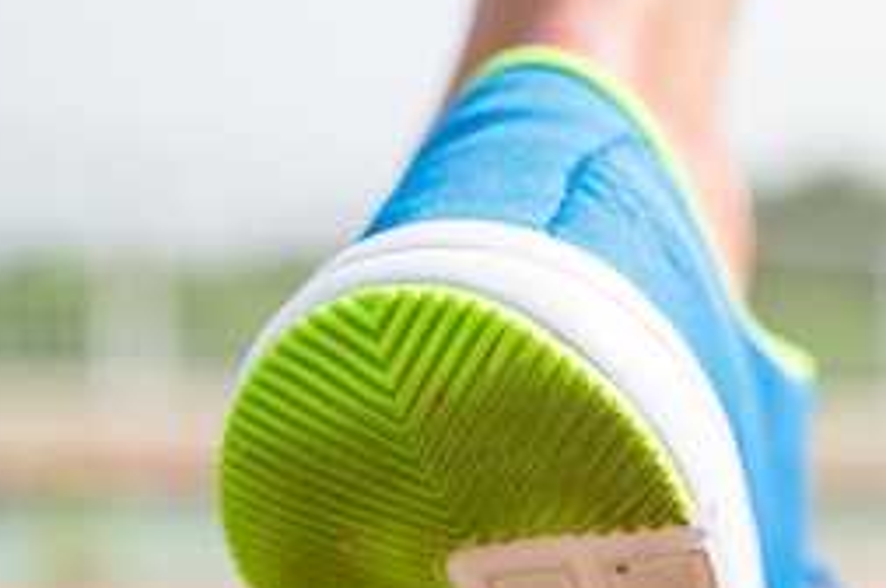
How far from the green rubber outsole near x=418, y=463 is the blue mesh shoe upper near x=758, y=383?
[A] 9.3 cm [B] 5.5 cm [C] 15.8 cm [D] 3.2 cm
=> A
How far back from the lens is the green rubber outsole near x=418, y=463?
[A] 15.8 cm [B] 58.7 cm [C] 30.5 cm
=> B
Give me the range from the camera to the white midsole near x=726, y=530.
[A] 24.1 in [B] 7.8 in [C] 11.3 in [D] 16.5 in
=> A
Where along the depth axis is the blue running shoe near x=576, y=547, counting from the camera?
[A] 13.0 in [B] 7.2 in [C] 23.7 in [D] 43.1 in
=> C
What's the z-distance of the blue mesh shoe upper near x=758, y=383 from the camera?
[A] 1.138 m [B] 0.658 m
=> B
